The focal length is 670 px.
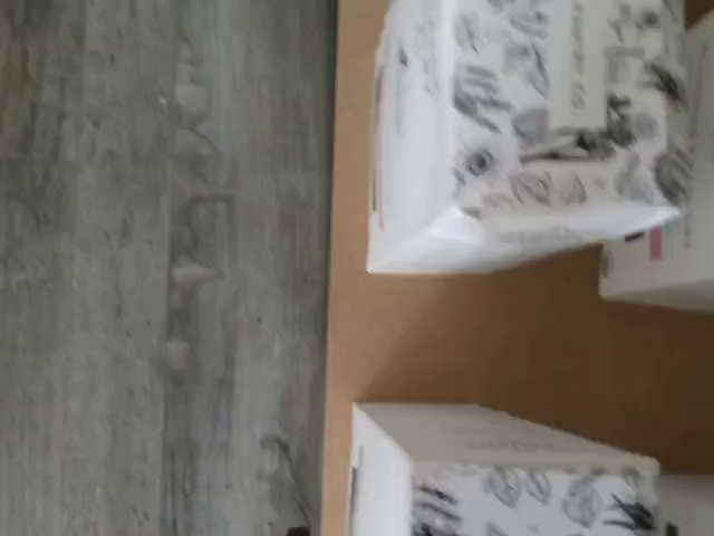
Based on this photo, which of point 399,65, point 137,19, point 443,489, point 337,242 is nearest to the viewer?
point 443,489

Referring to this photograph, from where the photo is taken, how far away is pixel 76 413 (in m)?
0.394

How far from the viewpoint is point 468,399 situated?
1.158 feet

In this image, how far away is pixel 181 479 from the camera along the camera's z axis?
1.310 feet

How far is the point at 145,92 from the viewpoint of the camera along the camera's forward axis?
0.415m

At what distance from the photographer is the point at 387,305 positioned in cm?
35.3

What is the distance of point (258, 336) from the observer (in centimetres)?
41.2

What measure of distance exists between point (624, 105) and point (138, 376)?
0.319 meters

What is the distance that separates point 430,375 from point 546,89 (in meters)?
0.204

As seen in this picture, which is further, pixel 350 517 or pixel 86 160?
pixel 86 160

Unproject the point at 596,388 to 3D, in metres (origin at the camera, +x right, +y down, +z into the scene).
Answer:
(0.122, 0.057, 0.359)

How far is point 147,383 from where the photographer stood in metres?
0.401

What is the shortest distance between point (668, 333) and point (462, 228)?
22.6 centimetres

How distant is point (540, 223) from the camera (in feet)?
0.593

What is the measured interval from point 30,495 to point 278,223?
211mm

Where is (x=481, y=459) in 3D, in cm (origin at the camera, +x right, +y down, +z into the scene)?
(2.8, 4.4, 16.7)

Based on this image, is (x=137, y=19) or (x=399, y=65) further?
(x=137, y=19)

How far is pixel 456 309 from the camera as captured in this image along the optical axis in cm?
35.6

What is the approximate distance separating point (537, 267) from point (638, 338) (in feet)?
0.218

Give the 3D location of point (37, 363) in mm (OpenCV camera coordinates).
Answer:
(-191, 48, 393)

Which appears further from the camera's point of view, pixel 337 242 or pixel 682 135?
pixel 337 242

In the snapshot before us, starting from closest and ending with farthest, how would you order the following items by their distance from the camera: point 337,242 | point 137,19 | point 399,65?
point 399,65 < point 337,242 < point 137,19

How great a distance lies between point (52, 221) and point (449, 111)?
0.305 metres
